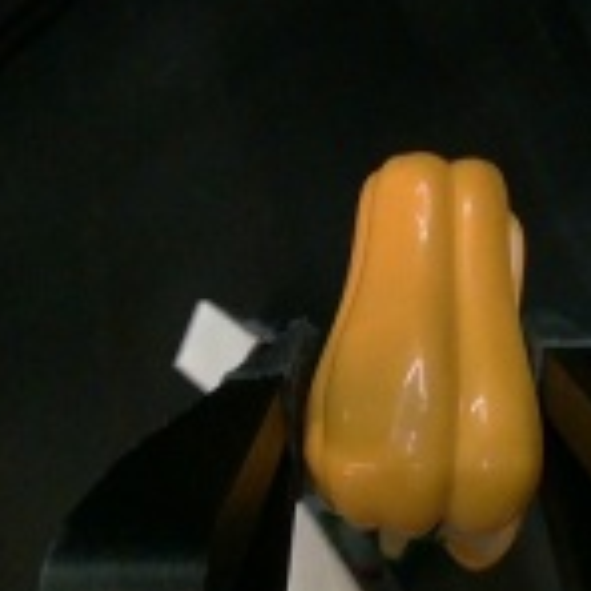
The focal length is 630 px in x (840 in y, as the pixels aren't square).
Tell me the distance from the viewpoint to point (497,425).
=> roughly 10.4 centimetres
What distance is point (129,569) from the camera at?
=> roughly 7.4 centimetres
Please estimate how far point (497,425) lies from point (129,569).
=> roughly 6.1 centimetres
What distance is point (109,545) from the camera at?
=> roughly 7.6 centimetres
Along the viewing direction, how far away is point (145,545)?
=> roughly 7.5 centimetres
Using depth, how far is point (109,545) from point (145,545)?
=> roughly 0.4 centimetres
